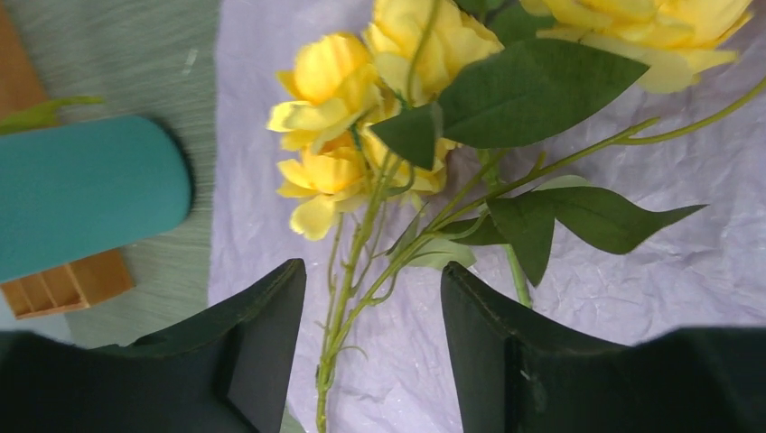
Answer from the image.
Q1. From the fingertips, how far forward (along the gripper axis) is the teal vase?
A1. about 4.1 inches

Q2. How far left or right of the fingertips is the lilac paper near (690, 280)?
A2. right by 5.2 inches

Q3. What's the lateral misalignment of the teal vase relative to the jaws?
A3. left by 7.2 inches

